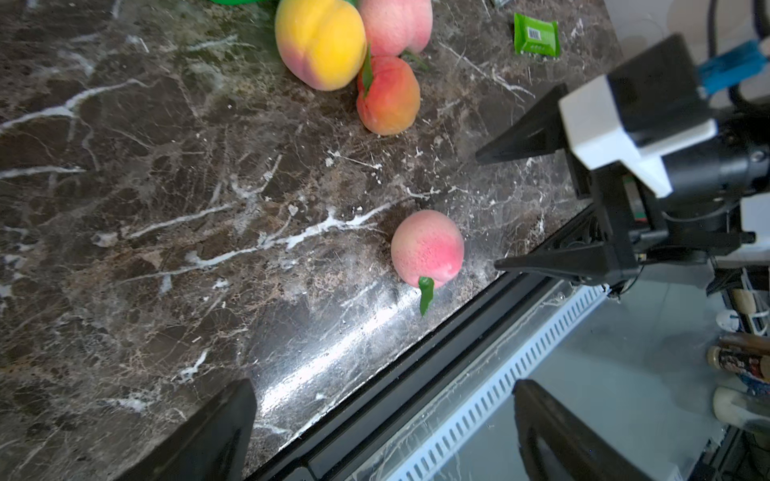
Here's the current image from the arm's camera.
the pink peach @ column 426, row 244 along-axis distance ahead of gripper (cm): 16
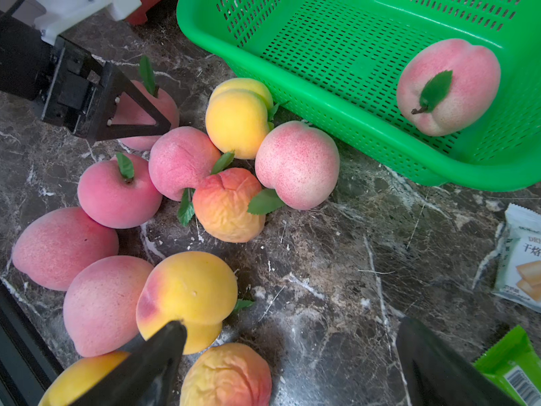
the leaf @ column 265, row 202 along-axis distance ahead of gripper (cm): 13
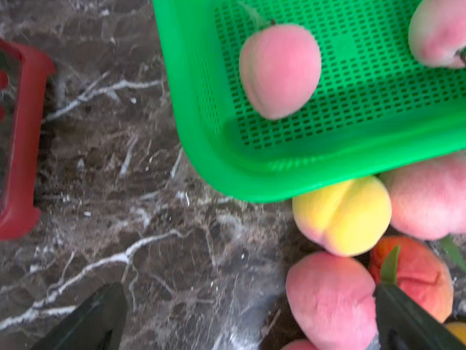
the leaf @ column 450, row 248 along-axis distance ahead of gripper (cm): 10
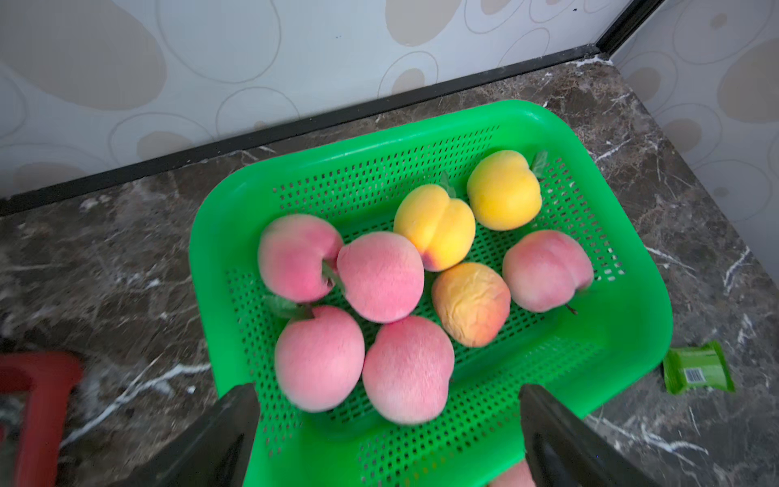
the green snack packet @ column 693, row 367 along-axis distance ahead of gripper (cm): 16
